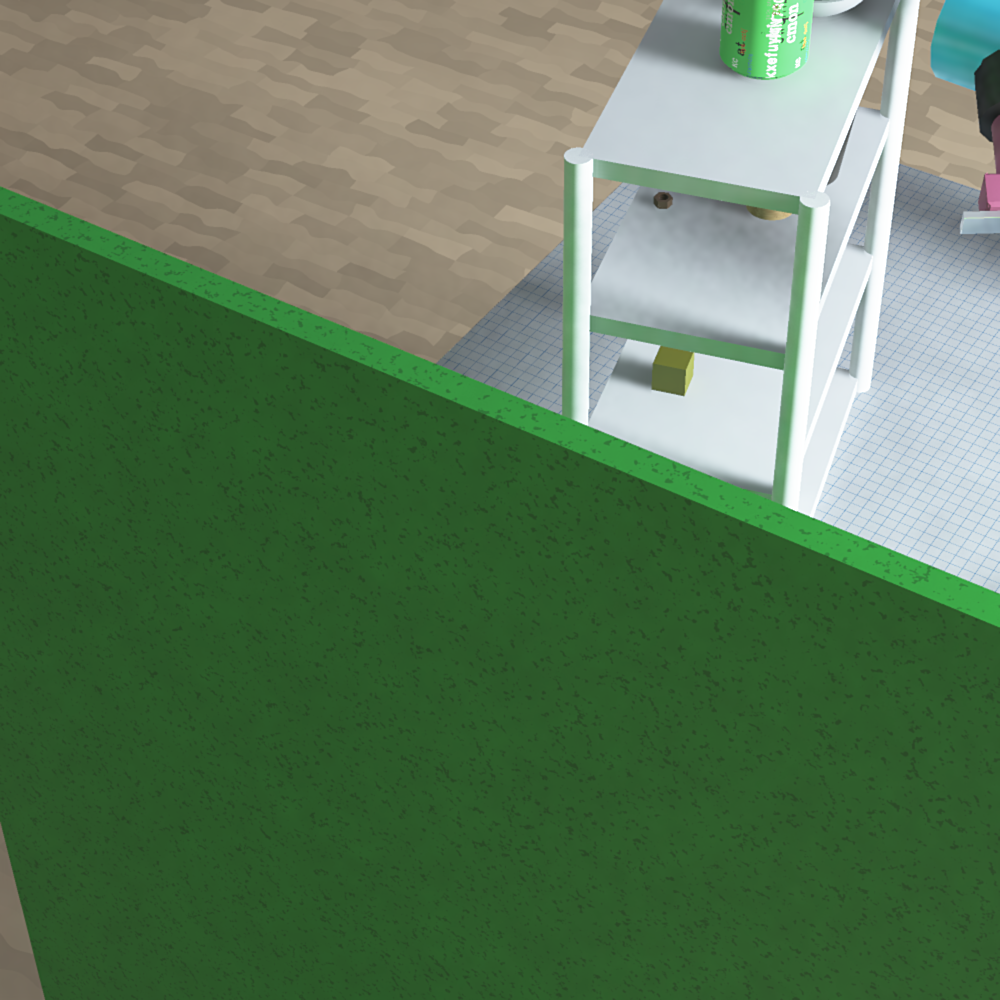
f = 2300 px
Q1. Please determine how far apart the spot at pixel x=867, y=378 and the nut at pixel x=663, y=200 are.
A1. 1.2 feet.

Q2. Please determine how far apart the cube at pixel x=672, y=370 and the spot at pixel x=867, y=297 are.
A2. 0.9 feet.

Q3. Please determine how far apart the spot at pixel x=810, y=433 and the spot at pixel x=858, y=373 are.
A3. 0.9 feet.

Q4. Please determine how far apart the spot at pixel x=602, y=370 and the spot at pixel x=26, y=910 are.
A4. 2.3 feet.

